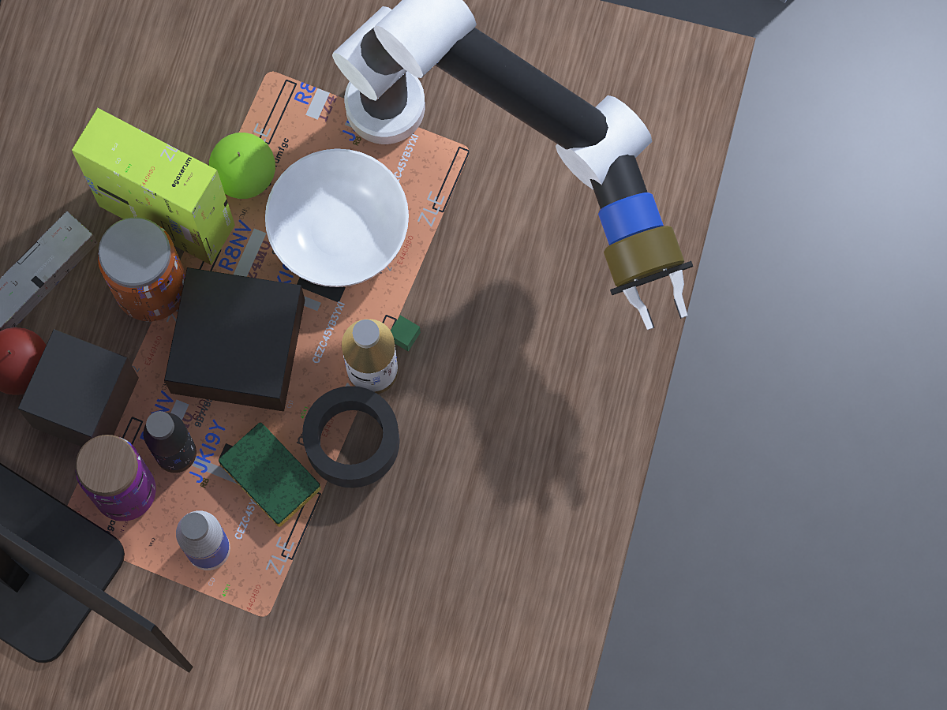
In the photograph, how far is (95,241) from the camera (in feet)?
9.710

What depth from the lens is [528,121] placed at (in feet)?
8.847

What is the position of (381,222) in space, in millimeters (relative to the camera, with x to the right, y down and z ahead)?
(-111, -160, 2965)

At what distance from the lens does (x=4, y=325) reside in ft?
9.542

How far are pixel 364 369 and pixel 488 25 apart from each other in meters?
0.504

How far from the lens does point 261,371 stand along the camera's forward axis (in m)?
2.860

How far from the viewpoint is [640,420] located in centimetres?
291.1

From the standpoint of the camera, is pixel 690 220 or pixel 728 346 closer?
pixel 690 220

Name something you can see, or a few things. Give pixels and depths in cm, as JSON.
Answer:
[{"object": "box", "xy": [234, 339], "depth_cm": 287.0}, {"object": "bottle", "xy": [170, 442], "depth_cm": 278.0}]

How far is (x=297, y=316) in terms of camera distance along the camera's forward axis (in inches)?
114.30

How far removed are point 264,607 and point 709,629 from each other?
0.862m

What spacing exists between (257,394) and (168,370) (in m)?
0.108

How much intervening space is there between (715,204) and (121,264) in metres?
1.141

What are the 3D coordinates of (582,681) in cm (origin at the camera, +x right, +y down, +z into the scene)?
(12.6, 37.6, 283.5)

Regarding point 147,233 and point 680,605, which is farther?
point 680,605

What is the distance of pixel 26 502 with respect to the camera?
9.446ft

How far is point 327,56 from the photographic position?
119.21 inches
